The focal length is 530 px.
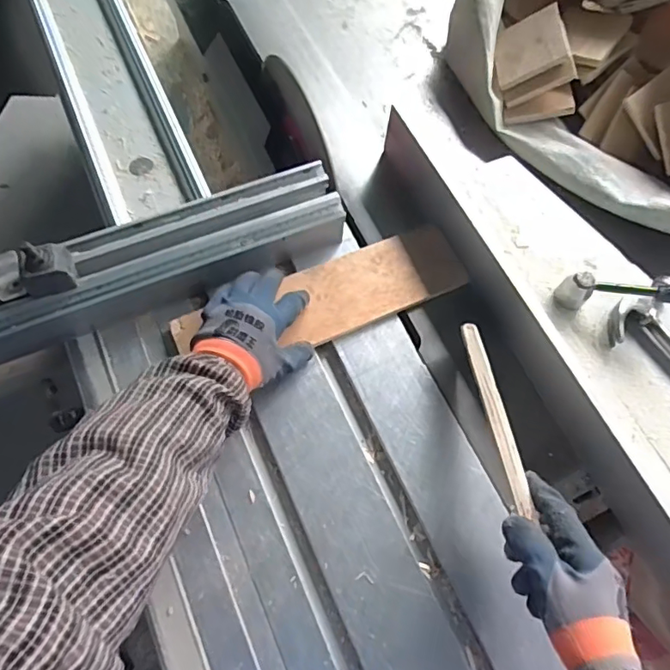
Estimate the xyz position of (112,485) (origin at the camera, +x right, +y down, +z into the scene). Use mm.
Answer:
(-139, 94, 329)

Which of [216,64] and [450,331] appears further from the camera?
[216,64]

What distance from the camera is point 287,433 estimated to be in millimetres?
547

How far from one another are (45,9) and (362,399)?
0.949m

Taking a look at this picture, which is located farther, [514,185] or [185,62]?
[185,62]

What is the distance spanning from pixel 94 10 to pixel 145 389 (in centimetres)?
90.7

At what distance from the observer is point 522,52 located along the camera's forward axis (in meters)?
0.704

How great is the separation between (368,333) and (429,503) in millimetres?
195

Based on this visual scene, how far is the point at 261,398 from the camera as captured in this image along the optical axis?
0.559 m

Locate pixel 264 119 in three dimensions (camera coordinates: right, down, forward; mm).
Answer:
(-106, -323, 792)

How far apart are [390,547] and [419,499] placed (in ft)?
0.181

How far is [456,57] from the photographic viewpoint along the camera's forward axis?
0.766 m

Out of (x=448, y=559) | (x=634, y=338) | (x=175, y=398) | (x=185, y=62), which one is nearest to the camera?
(x=175, y=398)

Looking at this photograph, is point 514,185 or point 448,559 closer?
point 448,559

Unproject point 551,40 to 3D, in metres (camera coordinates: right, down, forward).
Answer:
(0.283, -0.384, 0.688)

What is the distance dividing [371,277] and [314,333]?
9.9 centimetres

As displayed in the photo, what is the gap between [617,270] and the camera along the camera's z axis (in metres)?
0.599

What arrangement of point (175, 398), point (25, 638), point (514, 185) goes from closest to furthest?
point (25, 638) < point (175, 398) < point (514, 185)

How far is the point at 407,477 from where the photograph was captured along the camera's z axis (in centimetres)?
54.0

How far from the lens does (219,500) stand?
0.517 meters

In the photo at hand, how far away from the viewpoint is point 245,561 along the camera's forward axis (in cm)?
50.0

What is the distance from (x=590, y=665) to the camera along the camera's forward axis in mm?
360

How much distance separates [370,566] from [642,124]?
630mm
